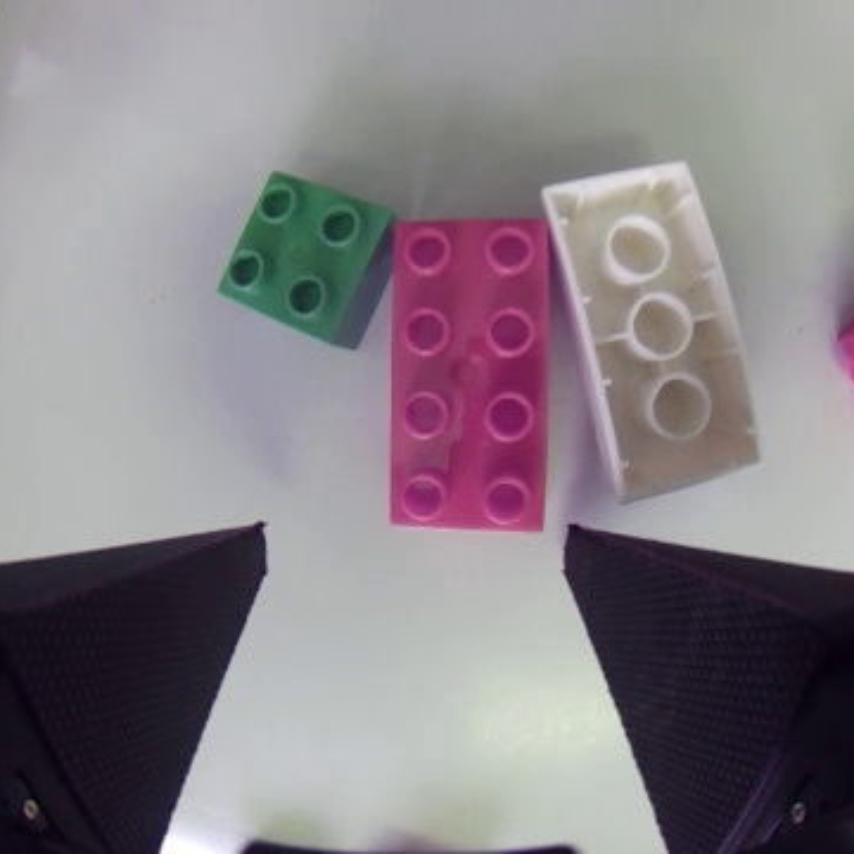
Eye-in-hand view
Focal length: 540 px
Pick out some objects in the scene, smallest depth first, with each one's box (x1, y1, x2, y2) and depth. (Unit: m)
- white toy brick: [543, 164, 759, 501], 0.097 m
- pink toy brick: [389, 221, 550, 531], 0.103 m
- green toy brick: [218, 173, 394, 349], 0.112 m

